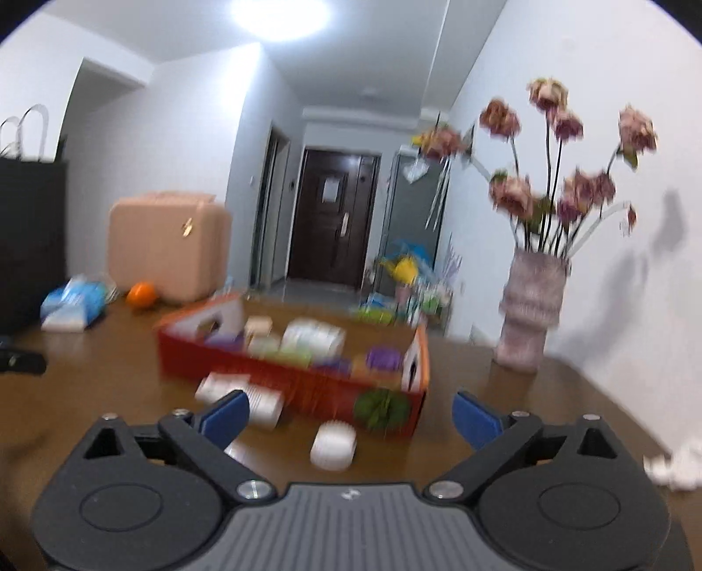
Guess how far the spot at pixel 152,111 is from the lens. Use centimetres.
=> 241.9 cm.
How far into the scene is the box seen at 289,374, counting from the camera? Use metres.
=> 0.323 m.
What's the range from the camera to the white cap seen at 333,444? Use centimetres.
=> 28.3 cm.
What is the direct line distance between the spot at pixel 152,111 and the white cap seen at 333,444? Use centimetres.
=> 373.6 cm.
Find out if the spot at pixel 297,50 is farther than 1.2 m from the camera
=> Yep.
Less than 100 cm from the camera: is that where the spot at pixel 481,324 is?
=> Nope.
